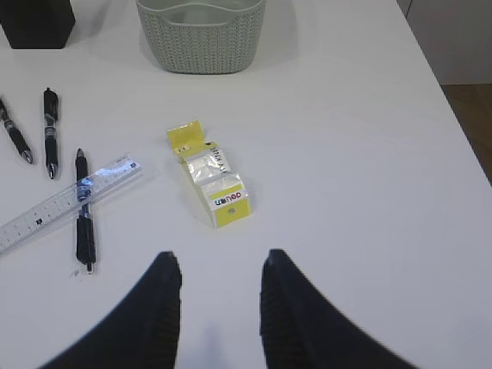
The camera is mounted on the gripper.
Q1. Would lifting the ruler located at x=117, y=172 straight up in the picture leave it on the left side of the image?
(A) yes
(B) no
A1. A

Q2. With pixel columns counted from the left edge, is the centre column minus the ruler located at x=117, y=172's column positive or negative?
(A) positive
(B) negative
A2. A

